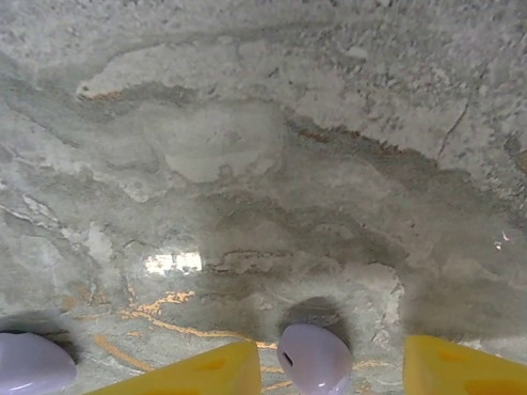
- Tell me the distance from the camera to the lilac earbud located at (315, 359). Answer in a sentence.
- It's 9.1 centimetres away.
